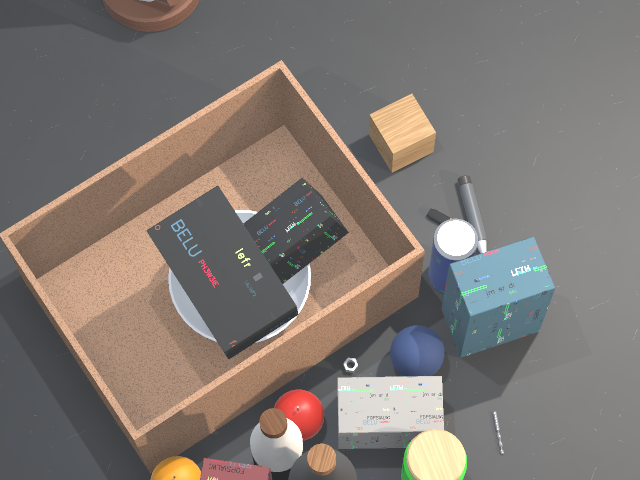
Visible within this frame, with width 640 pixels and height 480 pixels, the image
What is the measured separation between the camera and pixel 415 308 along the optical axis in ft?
6.93

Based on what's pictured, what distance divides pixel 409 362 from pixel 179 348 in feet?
0.96

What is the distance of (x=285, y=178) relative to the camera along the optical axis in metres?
2.17

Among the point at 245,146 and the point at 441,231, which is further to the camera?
the point at 245,146

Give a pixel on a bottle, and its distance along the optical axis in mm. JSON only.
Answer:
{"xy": [276, 443], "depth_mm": 1857}

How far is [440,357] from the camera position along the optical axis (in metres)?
2.04

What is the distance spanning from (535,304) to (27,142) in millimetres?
704

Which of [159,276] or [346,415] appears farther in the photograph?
[159,276]

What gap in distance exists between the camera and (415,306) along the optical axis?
2.11 m

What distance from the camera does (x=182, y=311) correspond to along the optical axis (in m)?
2.06

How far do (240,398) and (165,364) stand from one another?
5.13 inches

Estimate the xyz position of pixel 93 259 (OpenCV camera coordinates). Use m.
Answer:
(-0.288, 0.025, 2.136)

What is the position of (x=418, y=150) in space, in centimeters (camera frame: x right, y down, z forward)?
(12.6, -11.5, 215.3)

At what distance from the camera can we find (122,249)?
214.0 centimetres

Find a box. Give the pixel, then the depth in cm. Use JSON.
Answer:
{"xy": [387, 410], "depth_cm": 198.2}

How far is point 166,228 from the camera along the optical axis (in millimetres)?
1938

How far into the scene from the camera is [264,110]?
212.1 cm

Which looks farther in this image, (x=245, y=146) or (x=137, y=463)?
(x=245, y=146)

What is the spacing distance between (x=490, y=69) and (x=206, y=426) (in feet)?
2.02
